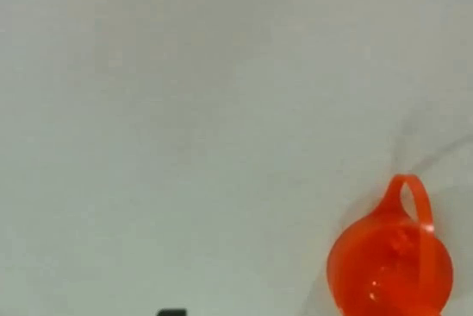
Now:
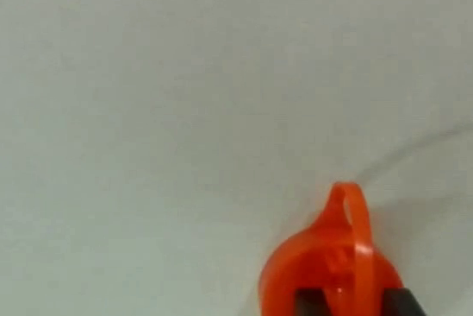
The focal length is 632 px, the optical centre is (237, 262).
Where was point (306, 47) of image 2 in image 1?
[372, 64]
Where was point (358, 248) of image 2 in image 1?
[425, 228]
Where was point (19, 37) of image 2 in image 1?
[140, 66]
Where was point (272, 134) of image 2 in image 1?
[345, 136]
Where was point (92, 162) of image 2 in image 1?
[198, 165]
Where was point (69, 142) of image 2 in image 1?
[179, 150]
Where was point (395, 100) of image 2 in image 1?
[445, 104]
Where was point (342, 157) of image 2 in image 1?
[402, 153]
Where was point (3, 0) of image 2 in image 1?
[128, 37]
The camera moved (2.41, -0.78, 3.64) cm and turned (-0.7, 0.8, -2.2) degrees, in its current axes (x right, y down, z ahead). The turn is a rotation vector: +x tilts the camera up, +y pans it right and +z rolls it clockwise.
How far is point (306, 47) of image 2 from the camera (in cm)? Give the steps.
Same point in image 1: (372, 64)
Lens distortion: small
With the camera's turn undone = (372, 64) rotated by (0.7, -0.8, 2.2) degrees = (371, 61)
Shift in x = 371 - 306 = 65 px
Pixels from centre = 371 - 237 = 134 px
Depth = (focal length * move right - pixels from centre * move ahead) / shift = (632 * 2.41 - 134 * 3.64) / 65 = (1523.12 - 487.76) / 65 = 1035.36 / 65 = 15.9 cm
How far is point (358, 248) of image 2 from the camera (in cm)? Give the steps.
Same point in image 1: (425, 228)
Lens distortion: small
With the camera's turn undone = (425, 228) rotated by (0.7, -0.8, 2.2) degrees = (417, 227)
Shift in x = 417 - 358 = 59 px
Pixels from centre = 417 - 237 = 180 px
Depth = (focal length * move right - pixels from centre * move ahead) / shift = (632 * 2.41 - 180 * 3.64) / 59 = (1523.12 - 655.2) / 59 = 867.92 / 59 = 14.7 cm
